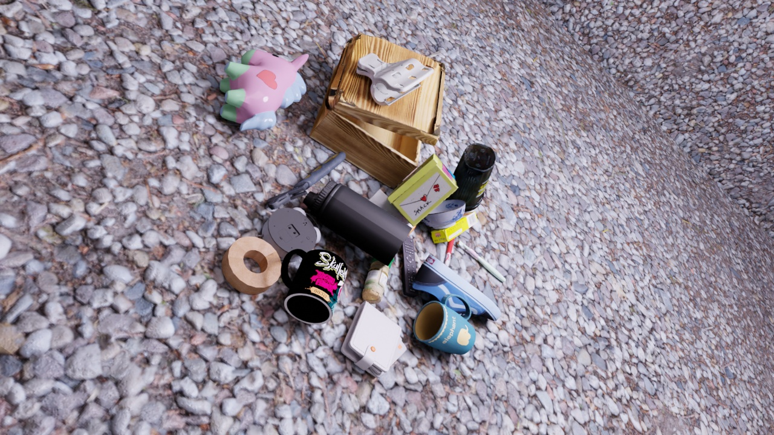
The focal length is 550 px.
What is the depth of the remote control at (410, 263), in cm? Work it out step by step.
Edge pixels: (409, 237), (409, 296)
Physical size across the view ~ 12.3 cm
Size in pixels = 296 - 237 = 59 px
Distance = focal length * physical size / size in pixels = 550 * 12.3 / 59 = 114.7 cm
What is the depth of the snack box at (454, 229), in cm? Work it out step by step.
Edge pixels: (432, 240), (477, 216)
Physical size across the view ~ 11.7 cm
Size in pixels = sqrt((477 - 432)**2 + (240 - 216)**2) = 51 px
Distance = focal length * physical size / size in pixels = 550 * 11.7 / 51 = 126.2 cm
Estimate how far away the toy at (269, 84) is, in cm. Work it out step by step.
Edge pixels: (219, 89), (306, 89)
Physical size across the view ~ 17.1 cm
Size in pixels = 306 - 219 = 87 px
Distance = focal length * physical size / size in pixels = 550 * 17.1 / 87 = 108.1 cm
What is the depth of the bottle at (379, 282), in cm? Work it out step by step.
Edge pixels: (382, 263), (370, 303)
Physical size across the view ~ 8.0 cm
Size in pixels = sqrt((382 - 370)**2 + (303 - 263)**2) = 42 px
Distance = focal length * physical size / size in pixels = 550 * 8.0 / 42 = 104.8 cm
